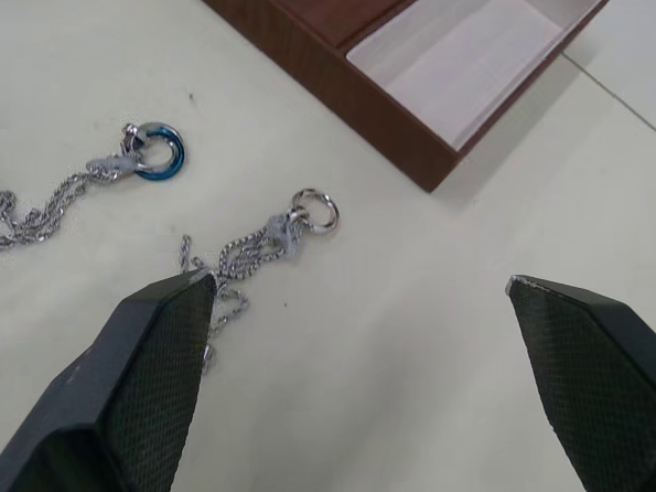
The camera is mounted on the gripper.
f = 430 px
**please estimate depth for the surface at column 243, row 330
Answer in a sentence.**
The distance between the lens and the surface at column 243, row 330 is 146 mm.

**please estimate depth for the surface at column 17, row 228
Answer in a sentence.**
The distance between the lens and the surface at column 17, row 228 is 144 mm.

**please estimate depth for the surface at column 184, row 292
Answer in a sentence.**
The distance between the lens and the surface at column 184, row 292 is 82 mm.

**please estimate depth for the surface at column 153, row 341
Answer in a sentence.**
The distance between the lens and the surface at column 153, row 341 is 67 mm.

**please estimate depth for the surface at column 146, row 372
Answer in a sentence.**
The distance between the lens and the surface at column 146, row 372 is 65 mm.

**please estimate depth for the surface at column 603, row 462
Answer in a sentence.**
The distance between the lens and the surface at column 603, row 462 is 69 mm.

